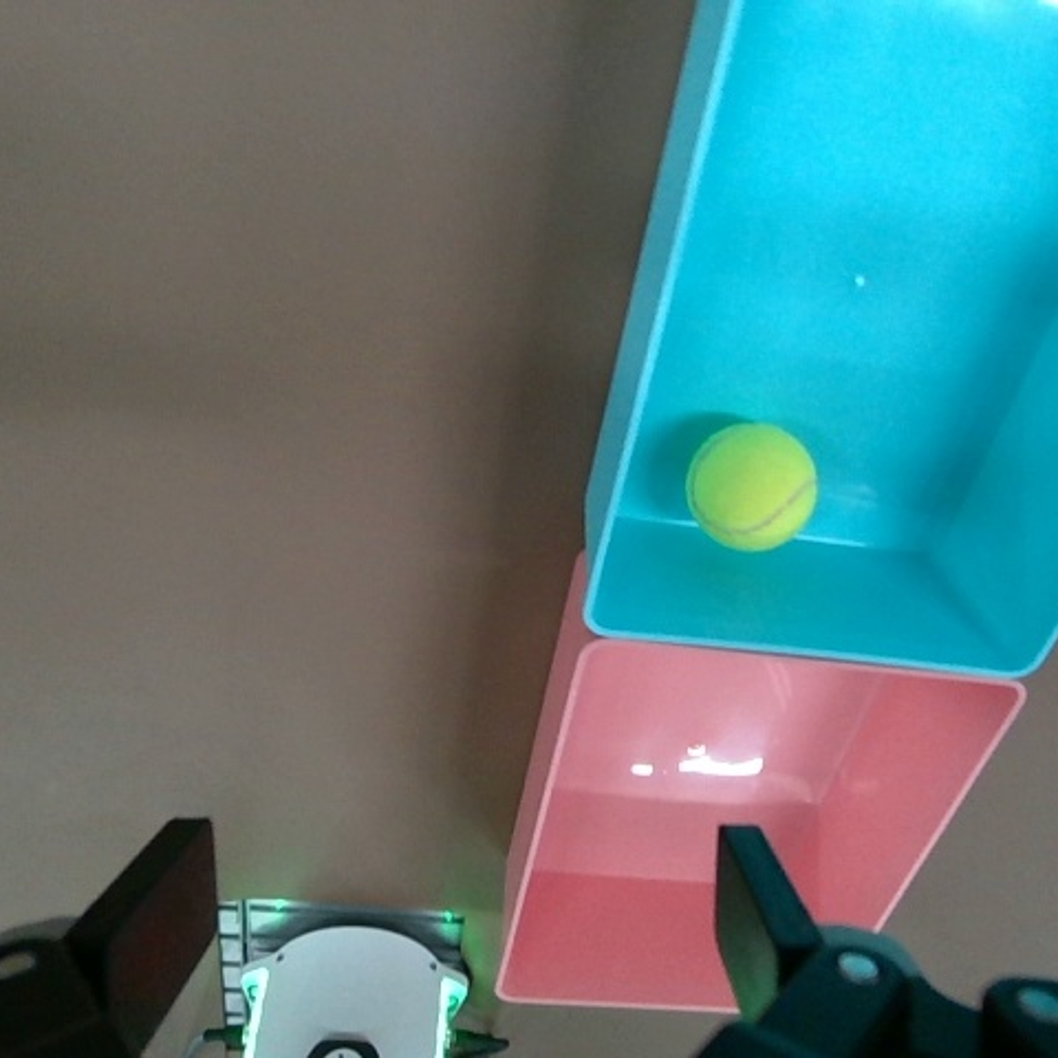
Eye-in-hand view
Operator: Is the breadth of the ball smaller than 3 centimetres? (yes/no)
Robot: No
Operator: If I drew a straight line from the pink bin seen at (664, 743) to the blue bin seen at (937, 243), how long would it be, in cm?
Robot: 35.3 centimetres
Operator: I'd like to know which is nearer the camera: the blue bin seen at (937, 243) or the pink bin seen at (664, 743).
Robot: The blue bin
